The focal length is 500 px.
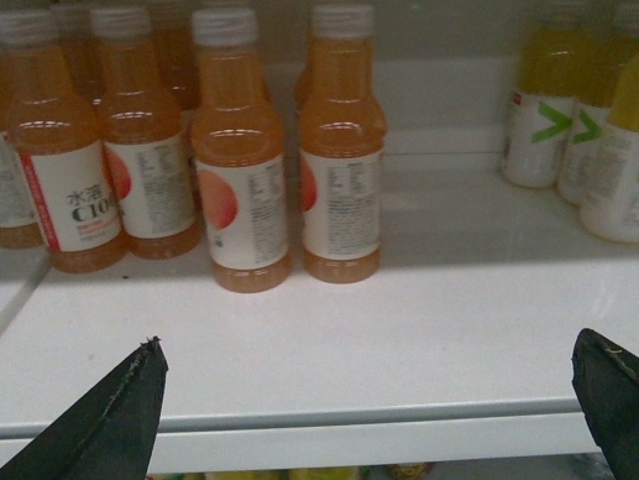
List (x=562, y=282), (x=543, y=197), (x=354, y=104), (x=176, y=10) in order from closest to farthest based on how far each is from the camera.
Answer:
(x=354, y=104)
(x=562, y=282)
(x=176, y=10)
(x=543, y=197)

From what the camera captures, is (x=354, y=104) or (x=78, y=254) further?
(x=78, y=254)

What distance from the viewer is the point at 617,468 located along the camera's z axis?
87 mm

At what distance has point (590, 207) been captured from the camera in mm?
442

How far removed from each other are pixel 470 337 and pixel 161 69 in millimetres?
333

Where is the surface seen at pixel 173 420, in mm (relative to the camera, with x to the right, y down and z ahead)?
(-83, 104, 282)

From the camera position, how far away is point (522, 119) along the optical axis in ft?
1.662

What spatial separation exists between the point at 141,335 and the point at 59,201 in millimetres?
125

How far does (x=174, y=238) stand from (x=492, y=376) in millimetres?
272

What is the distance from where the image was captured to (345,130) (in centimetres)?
34.2

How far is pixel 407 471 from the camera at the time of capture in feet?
1.741

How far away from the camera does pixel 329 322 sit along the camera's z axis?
35.4cm

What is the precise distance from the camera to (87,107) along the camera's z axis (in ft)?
1.228

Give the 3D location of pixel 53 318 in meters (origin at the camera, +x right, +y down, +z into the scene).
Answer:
(-0.195, 0.058, 0.363)

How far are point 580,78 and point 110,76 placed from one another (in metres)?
0.412

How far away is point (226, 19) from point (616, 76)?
1.094 feet

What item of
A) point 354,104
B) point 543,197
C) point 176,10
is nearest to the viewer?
point 354,104

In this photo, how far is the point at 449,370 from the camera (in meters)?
0.309

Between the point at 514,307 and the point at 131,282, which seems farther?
the point at 131,282

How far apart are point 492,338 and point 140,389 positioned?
0.960ft

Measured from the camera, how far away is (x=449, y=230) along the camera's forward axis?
0.465 metres

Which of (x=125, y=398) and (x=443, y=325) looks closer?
(x=125, y=398)

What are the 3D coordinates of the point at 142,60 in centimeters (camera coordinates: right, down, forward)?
(-12.9, -13.1, 36.6)
